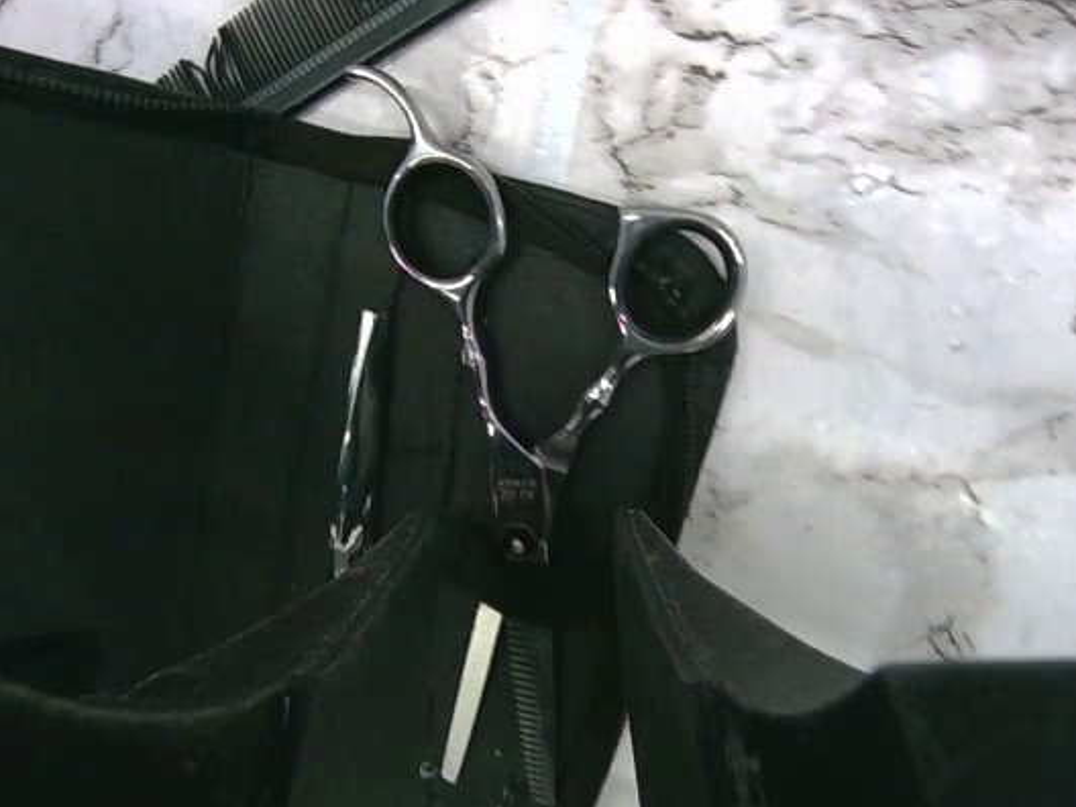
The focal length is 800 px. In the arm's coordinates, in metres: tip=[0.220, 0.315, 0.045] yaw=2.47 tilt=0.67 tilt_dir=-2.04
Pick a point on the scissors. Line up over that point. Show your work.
Scissors: at (526, 475)
Where the gripper would land: (547, 490)
Gap right in the image: about -0.005 m
Gap up in the image: about 0.004 m
Image right, in the arm's axes = (cos(yaw), sin(yaw)) = (cos(2.47), sin(2.47)) = (-0.783, 0.622)
Image up, in the arm's axes = (-sin(yaw), cos(yaw)) = (-0.622, -0.783)
Move = gap right * image right + gap up * image up = -0.005 * (-0.783, 0.622) + 0.004 * (-0.622, -0.783) = (0.001, -0.006) m
Goal = tip + move = (0.220, 0.315) + (0.001, -0.006) = (0.221, 0.309) m
Length of the move = sqrt(0.001^2 + (-0.006)^2) = 0.006 m
Lined up before the move (within 0.02 m)? 0.006 < 0.02, so yes
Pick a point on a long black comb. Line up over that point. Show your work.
Long black comb: at (337, 13)
Where the gripper would land: (547, 490)
Gap right in the image: about -0.041 m
Gap up in the image: about 0.099 m
Image right, in the arm's axes = (cos(yaw), sin(yaw)) = (cos(2.47), sin(2.47)) = (-0.783, 0.622)
Image up, in the arm's axes = (-sin(yaw), cos(yaw)) = (-0.622, -0.783)
Move = gap right * image right + gap up * image up = -0.041 * (-0.783, 0.622) + 0.099 * (-0.622, -0.783) = (-0.029, -0.103) m
Goal = tip + move = (0.220, 0.315) + (-0.029, -0.103) = (0.191, 0.212) m
Length of the move = sqrt((-0.029)^2 + (-0.103)^2) = 0.107 m
Lined up before the move (within 0.02 m)? 0.107 >= 0.02, so no
